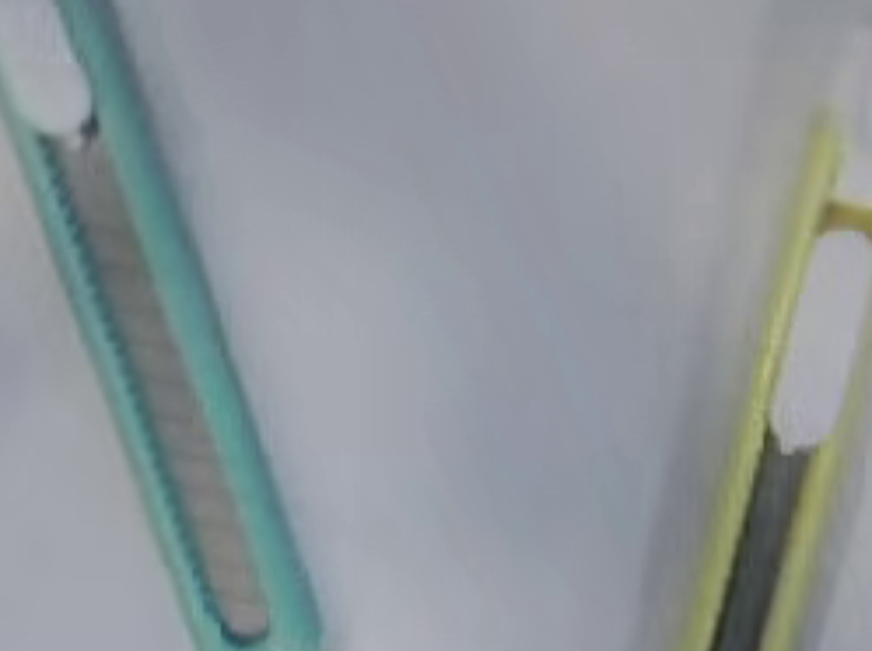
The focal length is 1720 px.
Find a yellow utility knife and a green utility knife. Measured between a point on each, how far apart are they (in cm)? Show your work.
Yellow utility knife: pixel (768, 498), depth ~ 22.6 cm
Green utility knife: pixel (99, 201), depth ~ 21.7 cm
Difference across the image ~ 9.3 cm
Depth difference = 22.6 - 21.7 = 0.9 cm
Distance = sqrt(difference across the image**2 + depth difference**2) = sqrt(9.3**2 + 0.9**2) = 9.3 cm
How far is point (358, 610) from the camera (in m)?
0.235
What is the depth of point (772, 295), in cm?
22.8
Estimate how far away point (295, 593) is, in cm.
23.0
